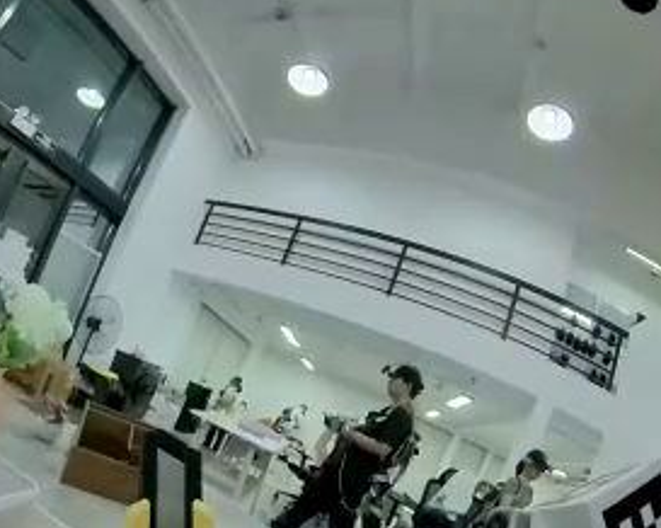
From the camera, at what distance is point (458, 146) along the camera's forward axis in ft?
16.853

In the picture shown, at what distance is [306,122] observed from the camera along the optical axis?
5704 millimetres

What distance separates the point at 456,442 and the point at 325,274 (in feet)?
10.277

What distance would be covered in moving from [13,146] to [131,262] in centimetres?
205.4

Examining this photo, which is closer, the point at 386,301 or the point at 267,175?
the point at 386,301

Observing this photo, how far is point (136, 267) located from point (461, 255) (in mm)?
4120

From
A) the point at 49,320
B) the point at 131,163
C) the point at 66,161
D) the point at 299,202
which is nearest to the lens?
the point at 49,320

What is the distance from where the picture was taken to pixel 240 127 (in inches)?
232.70

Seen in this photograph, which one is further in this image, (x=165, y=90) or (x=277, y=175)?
(x=277, y=175)

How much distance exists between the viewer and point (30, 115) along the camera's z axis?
10.266 feet

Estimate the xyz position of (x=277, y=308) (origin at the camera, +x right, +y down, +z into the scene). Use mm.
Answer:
(-727, 614, 5330)

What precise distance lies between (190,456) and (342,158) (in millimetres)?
6072

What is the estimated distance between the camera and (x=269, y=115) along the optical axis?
5.758 m

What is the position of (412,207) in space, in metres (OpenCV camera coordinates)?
(1.081, -0.754, 5.396)

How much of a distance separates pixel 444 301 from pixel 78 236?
4.524m

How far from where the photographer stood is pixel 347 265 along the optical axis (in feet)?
16.933

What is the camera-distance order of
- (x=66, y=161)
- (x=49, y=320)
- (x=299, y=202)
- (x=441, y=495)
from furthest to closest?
(x=299, y=202), (x=66, y=161), (x=441, y=495), (x=49, y=320)

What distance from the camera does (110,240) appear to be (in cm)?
440.8

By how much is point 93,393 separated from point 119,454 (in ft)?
11.952

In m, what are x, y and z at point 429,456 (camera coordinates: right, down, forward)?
(1.666, 2.692, 5.325)

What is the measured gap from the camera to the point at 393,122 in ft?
17.103

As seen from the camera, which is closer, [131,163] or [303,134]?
[131,163]

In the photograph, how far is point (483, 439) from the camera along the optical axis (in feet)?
17.450
